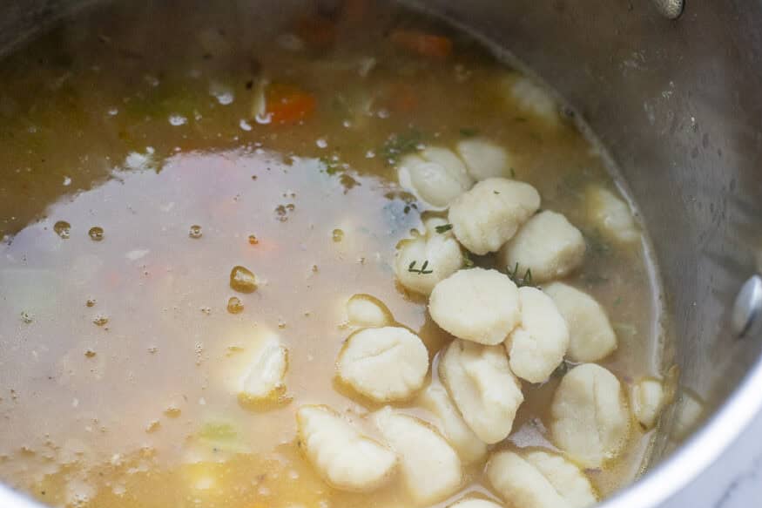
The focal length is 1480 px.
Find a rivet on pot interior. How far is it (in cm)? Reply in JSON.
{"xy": [748, 305], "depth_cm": 35.6}
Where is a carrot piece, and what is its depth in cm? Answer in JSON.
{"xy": [422, 43], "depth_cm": 46.1}
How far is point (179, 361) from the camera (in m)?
0.38
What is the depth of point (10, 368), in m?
0.38
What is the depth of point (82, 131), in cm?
42.4
